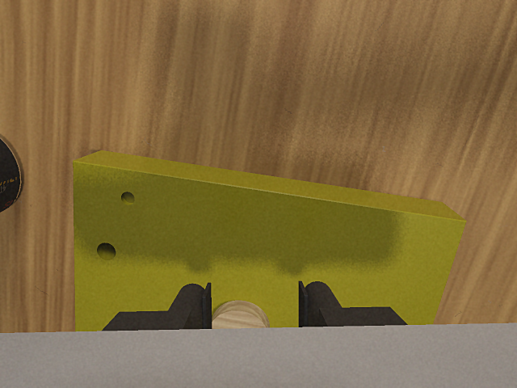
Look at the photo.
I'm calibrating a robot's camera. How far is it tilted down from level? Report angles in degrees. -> About 73 deg.
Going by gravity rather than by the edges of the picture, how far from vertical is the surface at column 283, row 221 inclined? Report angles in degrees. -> About 90 deg.
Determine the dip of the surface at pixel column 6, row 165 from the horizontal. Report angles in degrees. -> About 90 deg.
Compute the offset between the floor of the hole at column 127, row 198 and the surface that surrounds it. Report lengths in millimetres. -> About 3 millimetres.
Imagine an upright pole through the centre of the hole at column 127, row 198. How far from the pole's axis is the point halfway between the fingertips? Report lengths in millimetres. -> About 72 millimetres.
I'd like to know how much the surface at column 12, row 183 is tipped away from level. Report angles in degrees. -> About 90 deg.
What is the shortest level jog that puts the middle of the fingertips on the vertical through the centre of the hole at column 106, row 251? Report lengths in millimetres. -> About 80 millimetres.
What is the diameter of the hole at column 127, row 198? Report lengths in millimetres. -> About 7 millimetres.
